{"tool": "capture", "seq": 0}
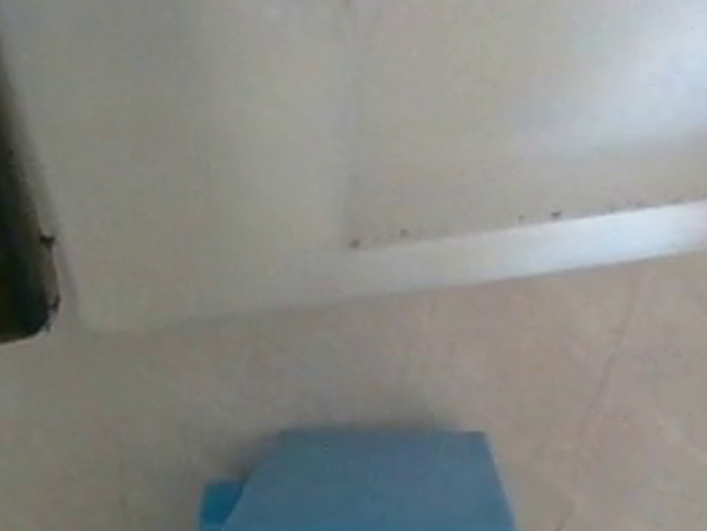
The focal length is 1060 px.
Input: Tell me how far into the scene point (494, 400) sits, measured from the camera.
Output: ~9.9 centimeters
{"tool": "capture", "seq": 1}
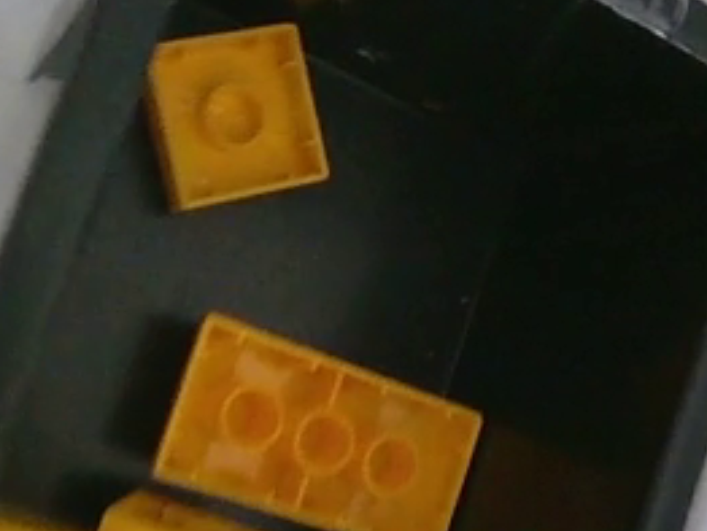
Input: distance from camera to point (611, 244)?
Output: ~21.5 centimeters
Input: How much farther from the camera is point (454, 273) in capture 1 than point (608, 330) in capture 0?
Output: 14.3 centimeters
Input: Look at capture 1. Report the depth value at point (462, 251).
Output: ~24.5 centimeters
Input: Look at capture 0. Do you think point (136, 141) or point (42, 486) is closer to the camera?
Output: Point (136, 141)
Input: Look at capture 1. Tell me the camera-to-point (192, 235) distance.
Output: ~22.0 centimeters
